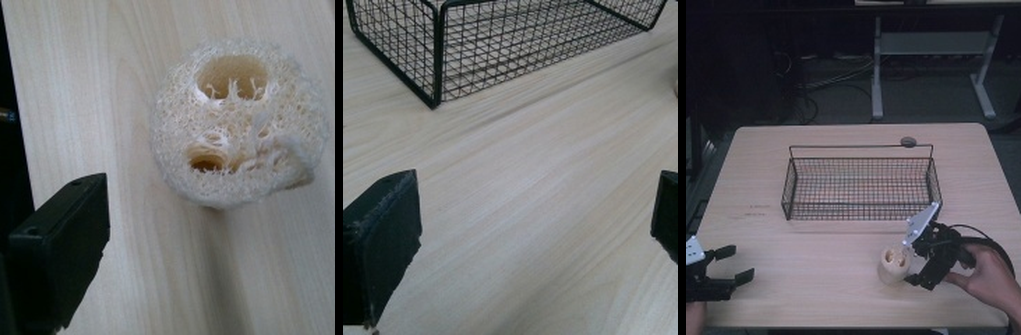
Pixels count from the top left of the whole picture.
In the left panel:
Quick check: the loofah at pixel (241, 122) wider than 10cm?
No
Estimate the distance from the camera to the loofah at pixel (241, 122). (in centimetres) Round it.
10cm
